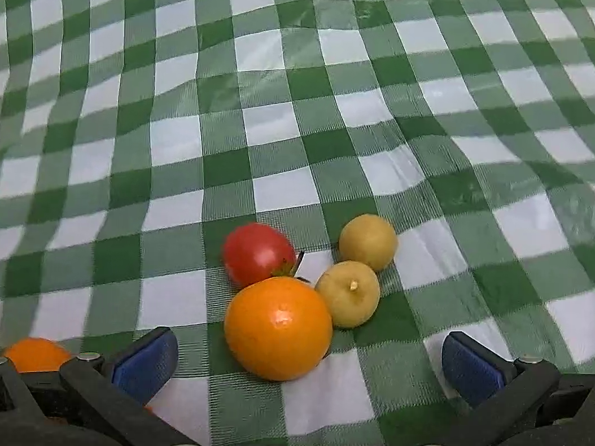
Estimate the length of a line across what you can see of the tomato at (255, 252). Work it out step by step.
Actual size ≈ 3.1 cm
Edges: (223, 262), (291, 243)
Size in the image = √((291 - 223)² + (262 - 243)²) = 71 px
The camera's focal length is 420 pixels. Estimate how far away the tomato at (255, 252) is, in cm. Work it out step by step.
Distance from the camera = focal length · actual size / size in the image = 420 · 3.1 / 71 = 18.3 cm
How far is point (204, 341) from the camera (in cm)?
16.9
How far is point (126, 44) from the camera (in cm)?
28.8
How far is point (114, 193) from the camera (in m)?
0.238
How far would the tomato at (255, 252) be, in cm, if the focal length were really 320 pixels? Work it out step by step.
Distance from the camera = focal length · actual size / size in the image = 320 · 3.1 / 71 = 14.0 cm
